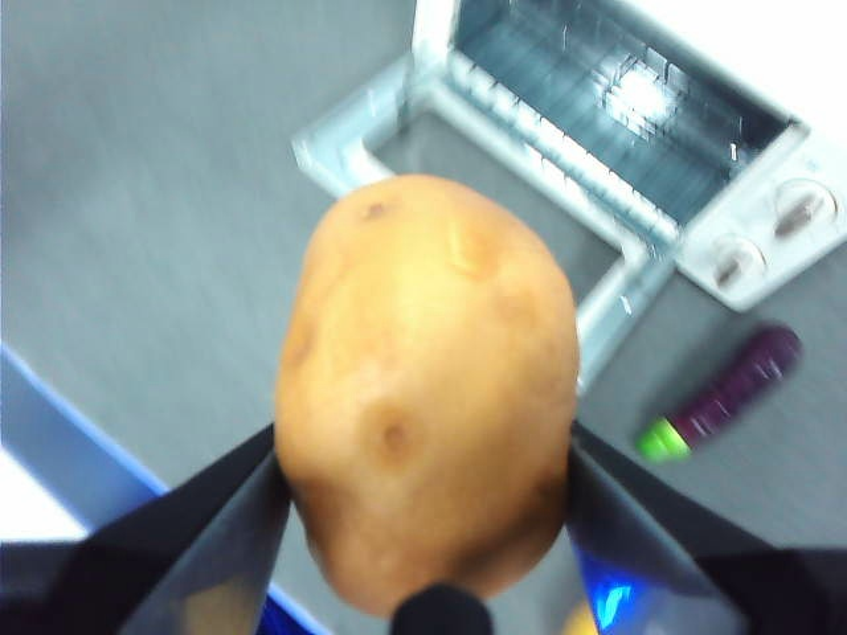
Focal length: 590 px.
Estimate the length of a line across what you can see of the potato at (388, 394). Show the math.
Physical size ≈ 5.2 cm
Endpoints: (278, 381), (572, 416)
Apparent size = √((572 − 278)² + (416 − 381)²) = 296 px
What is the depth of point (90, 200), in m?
0.49
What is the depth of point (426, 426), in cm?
8.8
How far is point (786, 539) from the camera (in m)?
0.46
